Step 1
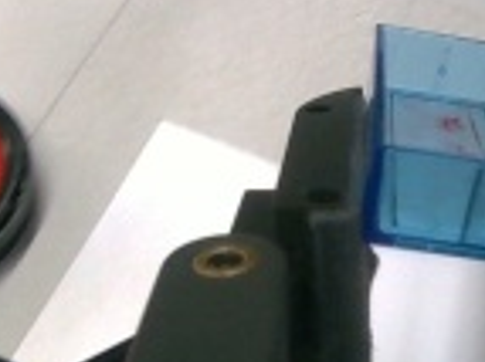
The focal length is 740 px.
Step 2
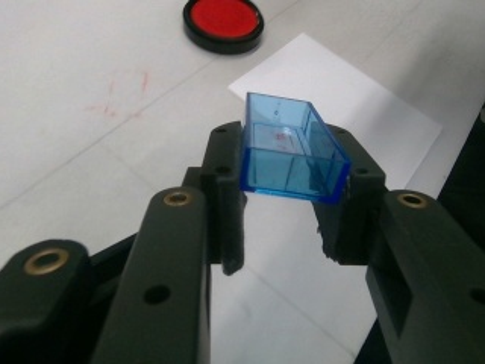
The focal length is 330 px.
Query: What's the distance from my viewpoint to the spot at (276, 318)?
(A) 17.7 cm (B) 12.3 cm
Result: (A)
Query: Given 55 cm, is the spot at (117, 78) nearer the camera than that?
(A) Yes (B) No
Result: (A)
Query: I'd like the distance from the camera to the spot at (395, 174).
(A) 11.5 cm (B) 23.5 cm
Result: (B)
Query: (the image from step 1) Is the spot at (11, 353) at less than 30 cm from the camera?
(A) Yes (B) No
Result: (A)
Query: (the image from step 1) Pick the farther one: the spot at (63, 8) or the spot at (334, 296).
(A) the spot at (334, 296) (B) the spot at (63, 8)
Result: (B)
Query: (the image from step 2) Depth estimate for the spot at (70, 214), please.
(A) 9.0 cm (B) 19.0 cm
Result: (B)
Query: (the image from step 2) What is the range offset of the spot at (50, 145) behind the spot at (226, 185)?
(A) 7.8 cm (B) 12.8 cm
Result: (B)
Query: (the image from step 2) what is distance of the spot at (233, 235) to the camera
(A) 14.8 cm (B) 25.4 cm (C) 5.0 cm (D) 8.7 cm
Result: (D)
